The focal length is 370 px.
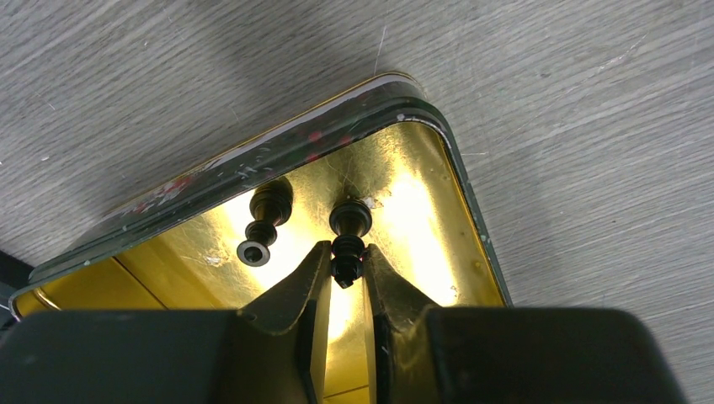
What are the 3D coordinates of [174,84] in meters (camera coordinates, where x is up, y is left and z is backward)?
(0.049, 0.071, -0.144)

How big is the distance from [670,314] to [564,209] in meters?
0.103

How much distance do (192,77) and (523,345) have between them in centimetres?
14.9

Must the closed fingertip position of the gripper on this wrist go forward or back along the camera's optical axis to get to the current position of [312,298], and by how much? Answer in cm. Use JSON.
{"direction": "back", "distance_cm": 6.2}

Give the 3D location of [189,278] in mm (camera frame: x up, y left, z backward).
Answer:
(-37, 85, -189)

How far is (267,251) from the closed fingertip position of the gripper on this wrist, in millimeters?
33

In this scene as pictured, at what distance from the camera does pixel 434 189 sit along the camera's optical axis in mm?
161

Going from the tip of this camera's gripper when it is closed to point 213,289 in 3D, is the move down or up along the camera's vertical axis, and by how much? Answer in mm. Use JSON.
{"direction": "down", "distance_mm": 26}

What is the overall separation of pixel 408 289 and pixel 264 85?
9.8cm

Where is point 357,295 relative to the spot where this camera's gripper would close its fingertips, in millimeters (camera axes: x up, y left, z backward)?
(-29, -6, -45)

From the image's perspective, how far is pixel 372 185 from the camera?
16.0 cm

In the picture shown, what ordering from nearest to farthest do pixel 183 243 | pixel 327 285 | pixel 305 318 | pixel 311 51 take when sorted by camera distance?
pixel 305 318 < pixel 327 285 < pixel 311 51 < pixel 183 243

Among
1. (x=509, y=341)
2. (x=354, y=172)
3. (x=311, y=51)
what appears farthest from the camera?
(x=354, y=172)

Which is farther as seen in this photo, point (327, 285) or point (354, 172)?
point (354, 172)

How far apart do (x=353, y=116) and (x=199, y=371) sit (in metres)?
0.086

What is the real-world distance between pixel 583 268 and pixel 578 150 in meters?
0.069

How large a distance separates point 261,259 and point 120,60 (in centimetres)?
9.5

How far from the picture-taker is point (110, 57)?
0.456 feet

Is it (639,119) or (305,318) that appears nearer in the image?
(305,318)

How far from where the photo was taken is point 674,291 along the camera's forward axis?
193mm

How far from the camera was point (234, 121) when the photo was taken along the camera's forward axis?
0.496 feet

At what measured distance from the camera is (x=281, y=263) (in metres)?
0.184

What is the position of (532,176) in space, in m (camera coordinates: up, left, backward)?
(0.013, -0.080, -0.161)

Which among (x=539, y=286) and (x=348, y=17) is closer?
(x=348, y=17)

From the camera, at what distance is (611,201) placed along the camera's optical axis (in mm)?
167

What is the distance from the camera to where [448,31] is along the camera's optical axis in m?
0.132

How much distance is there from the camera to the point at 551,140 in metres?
0.152
